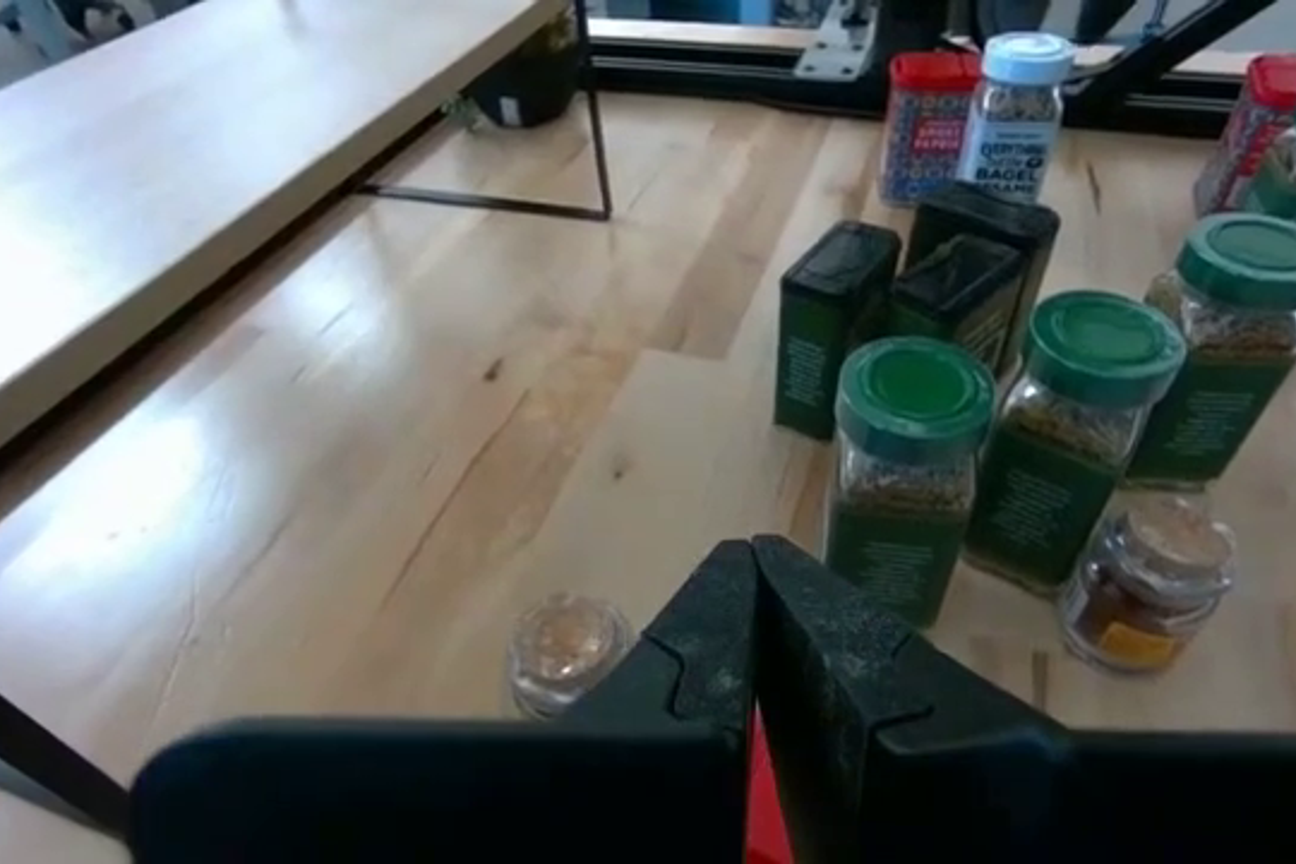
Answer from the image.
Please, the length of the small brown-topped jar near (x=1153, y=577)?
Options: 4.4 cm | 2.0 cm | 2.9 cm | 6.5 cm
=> 6.5 cm
